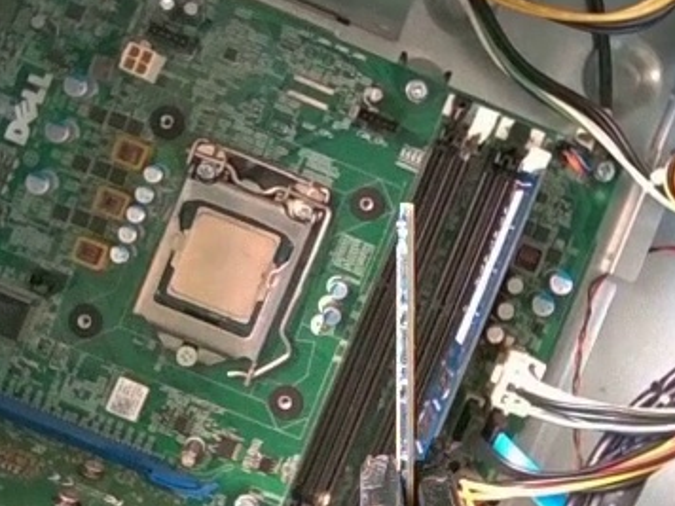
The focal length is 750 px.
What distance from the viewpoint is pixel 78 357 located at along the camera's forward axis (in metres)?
0.268

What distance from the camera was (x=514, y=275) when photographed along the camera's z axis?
25.8 cm

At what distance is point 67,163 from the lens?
0.859 feet

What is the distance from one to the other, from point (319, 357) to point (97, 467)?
0.080 m

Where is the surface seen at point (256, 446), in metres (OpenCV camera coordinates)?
(-0.028, 0.067, 0.270)

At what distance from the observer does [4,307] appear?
26.4 cm

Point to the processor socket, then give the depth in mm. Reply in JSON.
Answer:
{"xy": [226, 273], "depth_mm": 261}

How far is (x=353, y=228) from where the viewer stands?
264mm

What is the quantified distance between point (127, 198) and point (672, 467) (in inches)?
9.04

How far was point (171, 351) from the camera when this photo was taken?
0.878 feet

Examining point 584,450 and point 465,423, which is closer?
point 465,423

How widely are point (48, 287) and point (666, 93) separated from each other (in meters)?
0.232

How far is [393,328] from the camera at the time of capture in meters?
0.262

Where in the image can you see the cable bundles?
(668, 393)

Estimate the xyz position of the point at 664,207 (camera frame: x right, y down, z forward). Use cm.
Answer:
(12.2, -1.7, 27.5)

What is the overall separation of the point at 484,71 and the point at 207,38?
0.328ft

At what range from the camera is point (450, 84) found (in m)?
0.270
